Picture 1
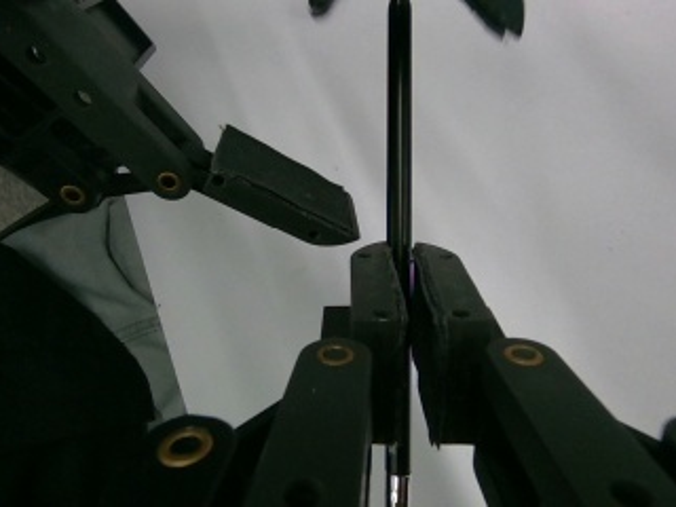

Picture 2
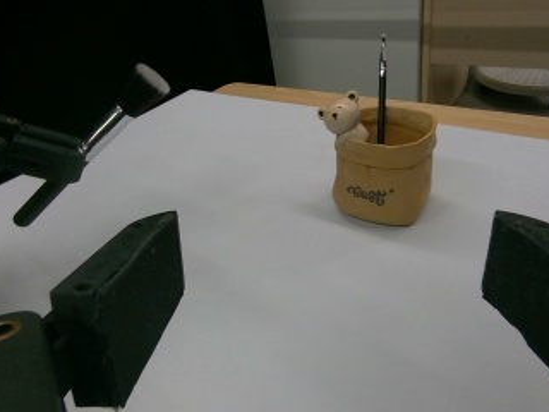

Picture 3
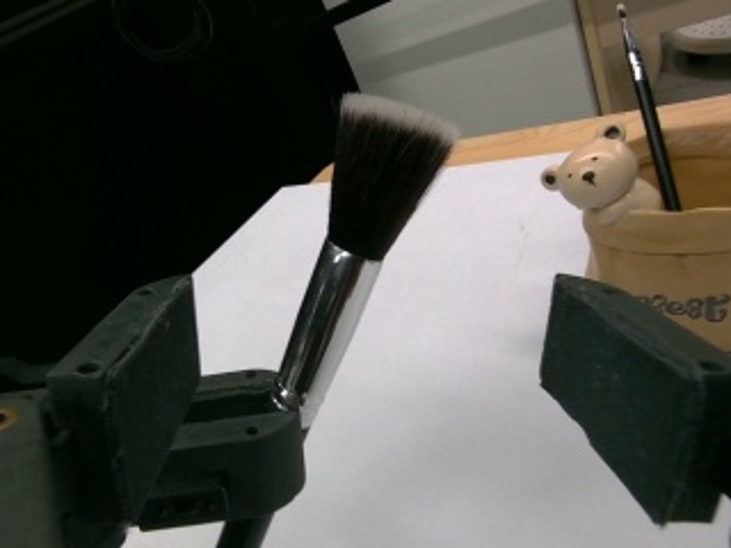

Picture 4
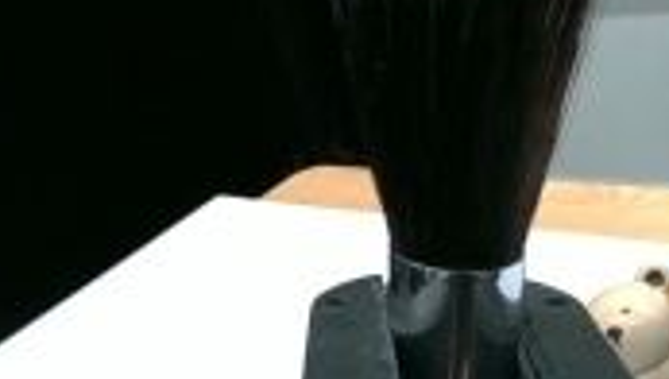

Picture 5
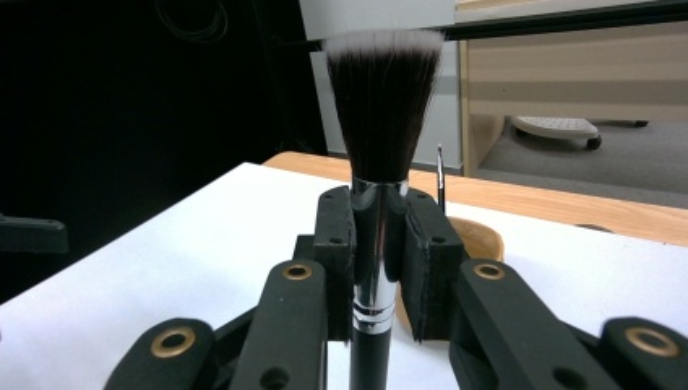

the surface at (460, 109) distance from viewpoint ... 1434 mm
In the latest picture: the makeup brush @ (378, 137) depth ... 79 mm
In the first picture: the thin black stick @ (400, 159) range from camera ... 91 mm
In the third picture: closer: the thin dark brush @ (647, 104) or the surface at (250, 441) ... the surface at (250, 441)
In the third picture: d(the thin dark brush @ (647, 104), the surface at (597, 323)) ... 188 mm
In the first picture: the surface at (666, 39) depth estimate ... 202 mm
